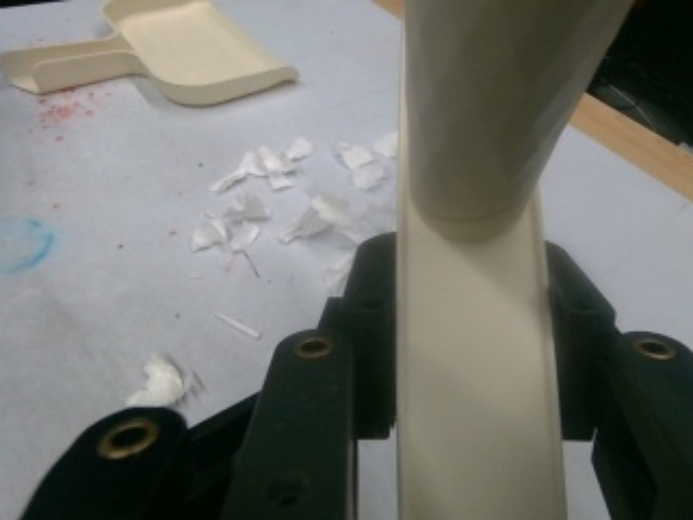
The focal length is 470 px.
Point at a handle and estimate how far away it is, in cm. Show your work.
Position in the image: (46, 70)
Edges: (68, 44), (74, 85)
Size in the image = √((74 − 68)² + (85 − 44)²) = 41 px
Physical size ≈ 3.2 cm
Distance = focal length × physical size / size in the image = 470 × 3.2 / 41 = 36.7 cm
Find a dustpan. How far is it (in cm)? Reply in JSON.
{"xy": [176, 44], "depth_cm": 41.0}
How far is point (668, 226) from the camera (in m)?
0.331
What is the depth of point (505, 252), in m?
0.091
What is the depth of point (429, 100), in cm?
7.2
